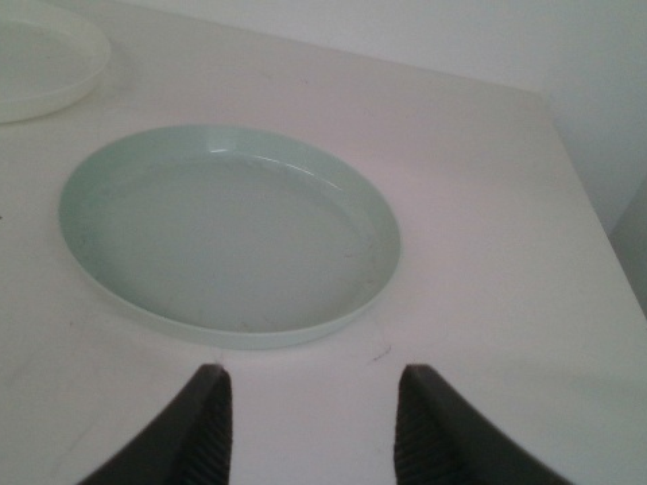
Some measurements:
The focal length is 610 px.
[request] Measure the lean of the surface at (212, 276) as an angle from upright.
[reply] 89 degrees
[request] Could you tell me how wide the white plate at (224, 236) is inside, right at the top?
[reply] 17.8 centimeters
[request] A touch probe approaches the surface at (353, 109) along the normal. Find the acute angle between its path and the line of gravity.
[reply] 0 degrees
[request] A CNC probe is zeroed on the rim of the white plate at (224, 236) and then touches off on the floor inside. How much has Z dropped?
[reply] 1.4 centimeters
